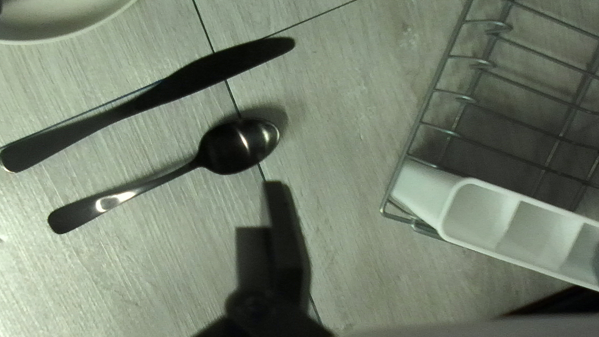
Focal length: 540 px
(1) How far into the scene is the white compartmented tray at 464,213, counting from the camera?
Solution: 37.6 centimetres
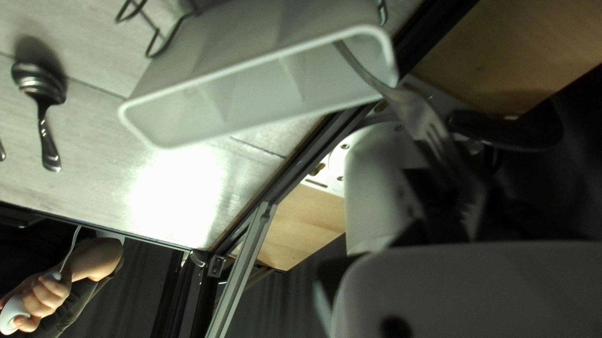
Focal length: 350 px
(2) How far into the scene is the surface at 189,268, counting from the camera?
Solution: 239.8 centimetres
